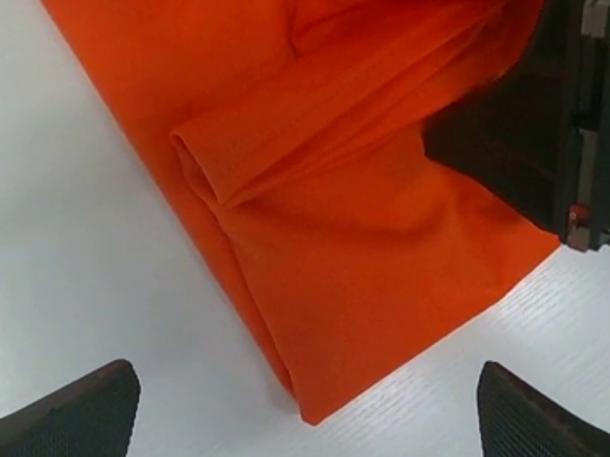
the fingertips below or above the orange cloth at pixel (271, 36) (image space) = Below.
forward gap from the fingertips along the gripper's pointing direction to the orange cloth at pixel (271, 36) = 17 cm.
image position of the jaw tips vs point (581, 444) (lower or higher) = Higher.
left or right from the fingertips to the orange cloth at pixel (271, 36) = Left.
